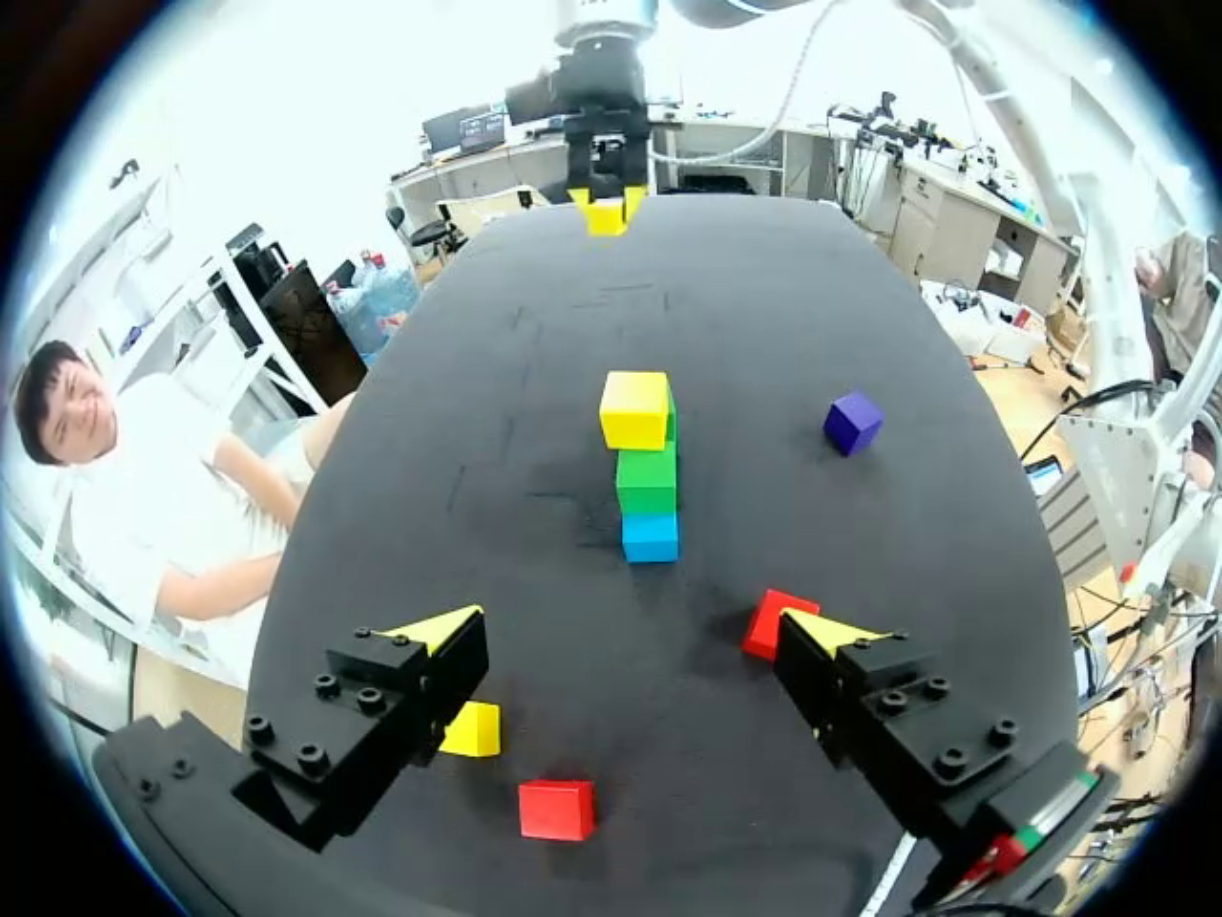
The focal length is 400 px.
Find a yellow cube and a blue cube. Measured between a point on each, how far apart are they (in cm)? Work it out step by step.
Yellow cube: pixel (634, 409), depth: about 19.1 cm
Blue cube: pixel (652, 535), depth: about 21.7 cm
Difference across the image: about 6.5 cm
Depth difference = 21.7 - 19.1 = 2.6 cm
Distance = sqrt(difference across the image^2 + depth difference^2) = sqrt(6.5^2 + 2.6^2) = 7.0 cm
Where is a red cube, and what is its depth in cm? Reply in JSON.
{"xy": [554, 807], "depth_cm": 13.7}
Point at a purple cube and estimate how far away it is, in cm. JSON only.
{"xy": [854, 419], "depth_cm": 24.7}
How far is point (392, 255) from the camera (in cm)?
168.0
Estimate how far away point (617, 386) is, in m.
0.201
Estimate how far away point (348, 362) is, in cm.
151.8
